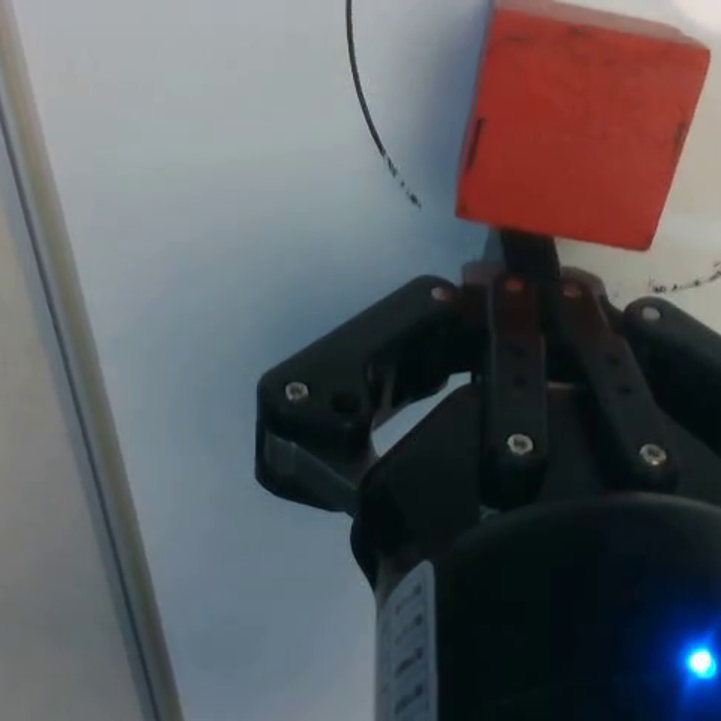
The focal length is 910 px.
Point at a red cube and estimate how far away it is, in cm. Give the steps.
Pixel: (588, 96)
Opposite edges: (475, 103), (682, 147)
Span in the image = √((682 - 475)² + (147 - 103)²) = 212 px
Real span ≈ 4.6 cm
Distance from the camera = focal length × real span / span in the image = 910 × 4.6 / 212 = 19.7 cm
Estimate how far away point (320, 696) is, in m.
0.385
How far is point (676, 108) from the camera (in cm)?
19.7
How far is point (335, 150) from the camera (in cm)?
27.7
